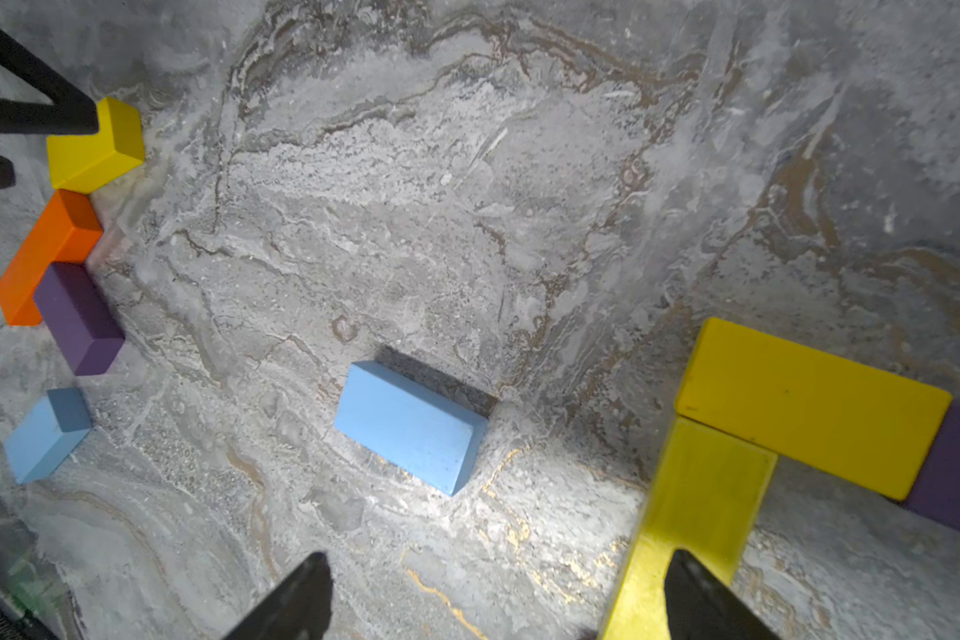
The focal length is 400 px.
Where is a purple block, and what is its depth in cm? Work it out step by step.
Pixel: (66, 298)
Edges: (49, 266), (107, 369)
Span in the image = √((107 − 49)² + (369 − 266)²) = 118 px
Real span ≈ 6.6 cm
Distance = focal length × real span ÷ span in the image = 400 × 6.6 ÷ 118 = 22.4 cm
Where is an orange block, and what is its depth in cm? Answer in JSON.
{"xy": [66, 231], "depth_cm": 23.0}
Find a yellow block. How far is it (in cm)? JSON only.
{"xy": [94, 159], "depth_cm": 22.0}
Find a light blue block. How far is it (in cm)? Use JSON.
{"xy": [422, 431], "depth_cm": 15.5}
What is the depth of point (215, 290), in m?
0.21
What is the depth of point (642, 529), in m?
0.13
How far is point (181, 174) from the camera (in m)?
0.21
